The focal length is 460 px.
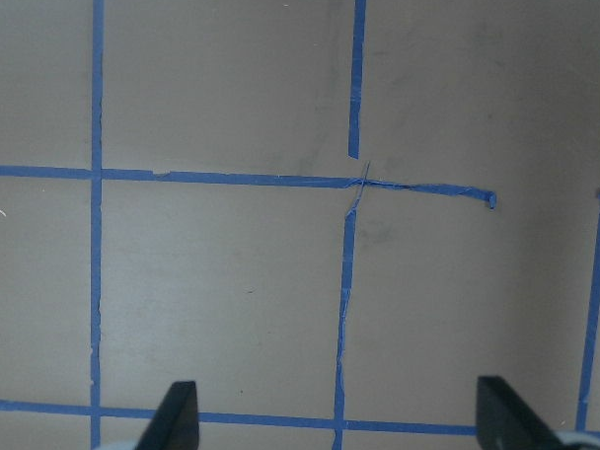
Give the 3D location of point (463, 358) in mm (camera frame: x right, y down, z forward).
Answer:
(161, 132, 450)

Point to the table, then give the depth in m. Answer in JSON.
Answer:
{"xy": [337, 430], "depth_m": 0.462}

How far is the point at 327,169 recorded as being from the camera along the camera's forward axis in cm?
43.4

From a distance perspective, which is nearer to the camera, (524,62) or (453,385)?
(524,62)

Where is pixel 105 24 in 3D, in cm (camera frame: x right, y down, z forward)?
(-18.3, -18.8, 42.5)

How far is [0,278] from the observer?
457mm

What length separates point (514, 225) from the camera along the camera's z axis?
43.3 cm

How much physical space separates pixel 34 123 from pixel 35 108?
0.01 meters

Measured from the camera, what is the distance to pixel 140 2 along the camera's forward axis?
422 millimetres

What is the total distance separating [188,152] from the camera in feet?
1.43

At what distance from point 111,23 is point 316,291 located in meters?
0.32

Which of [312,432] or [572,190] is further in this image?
[312,432]

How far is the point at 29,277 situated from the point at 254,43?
0.32m

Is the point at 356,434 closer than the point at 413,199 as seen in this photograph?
No

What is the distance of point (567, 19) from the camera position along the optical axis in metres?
0.41

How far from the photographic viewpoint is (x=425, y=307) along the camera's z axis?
44.5 centimetres

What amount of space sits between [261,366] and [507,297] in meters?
0.25

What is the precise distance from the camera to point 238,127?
433 millimetres
